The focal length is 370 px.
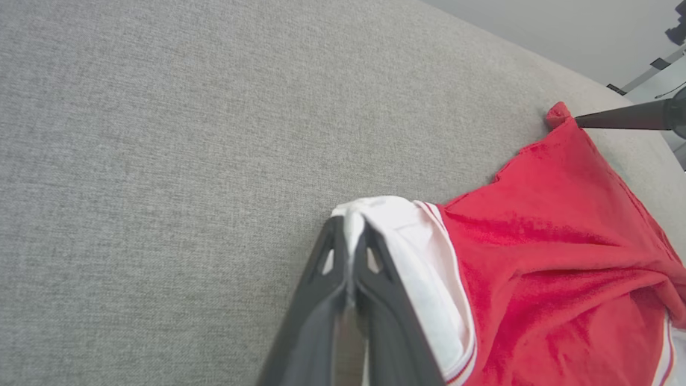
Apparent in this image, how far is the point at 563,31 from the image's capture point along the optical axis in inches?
27.12

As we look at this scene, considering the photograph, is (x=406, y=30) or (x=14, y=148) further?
(x=406, y=30)

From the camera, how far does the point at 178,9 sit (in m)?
0.23

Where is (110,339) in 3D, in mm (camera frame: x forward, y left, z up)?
(144, 96, -60)

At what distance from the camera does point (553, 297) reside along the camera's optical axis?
253 mm

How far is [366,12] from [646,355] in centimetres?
36.5

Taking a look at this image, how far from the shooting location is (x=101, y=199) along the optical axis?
0.16 metres

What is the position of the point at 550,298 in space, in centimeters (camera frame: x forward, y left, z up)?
(25.2, -14.4, -7.3)

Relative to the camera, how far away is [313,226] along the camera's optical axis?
204 mm

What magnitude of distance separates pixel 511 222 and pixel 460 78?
0.15 metres

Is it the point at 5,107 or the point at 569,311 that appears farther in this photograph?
the point at 569,311

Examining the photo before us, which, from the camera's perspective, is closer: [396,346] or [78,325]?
[396,346]

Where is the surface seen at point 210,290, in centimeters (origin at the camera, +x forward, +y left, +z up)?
(16.8, 6.2, -4.6)

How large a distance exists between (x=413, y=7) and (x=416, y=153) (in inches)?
8.15

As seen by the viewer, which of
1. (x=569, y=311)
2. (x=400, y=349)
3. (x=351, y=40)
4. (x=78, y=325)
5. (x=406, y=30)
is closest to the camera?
(x=400, y=349)

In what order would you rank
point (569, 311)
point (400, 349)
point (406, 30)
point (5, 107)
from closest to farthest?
point (400, 349)
point (5, 107)
point (569, 311)
point (406, 30)

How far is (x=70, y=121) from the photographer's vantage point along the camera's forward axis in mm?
171

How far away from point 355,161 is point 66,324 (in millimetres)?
170

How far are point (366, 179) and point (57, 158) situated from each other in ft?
0.53

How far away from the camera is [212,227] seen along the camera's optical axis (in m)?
0.18

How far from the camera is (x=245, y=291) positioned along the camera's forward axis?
175mm

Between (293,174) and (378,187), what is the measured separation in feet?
0.19

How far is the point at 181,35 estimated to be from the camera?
0.731 ft
